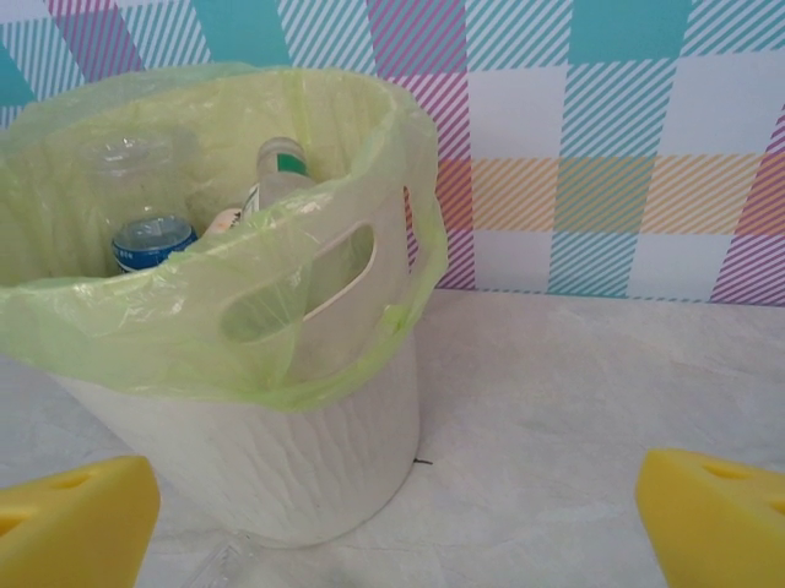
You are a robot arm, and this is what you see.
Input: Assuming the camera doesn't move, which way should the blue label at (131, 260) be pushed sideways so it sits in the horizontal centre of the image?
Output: Right
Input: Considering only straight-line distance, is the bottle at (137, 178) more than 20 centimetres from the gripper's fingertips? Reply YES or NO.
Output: YES
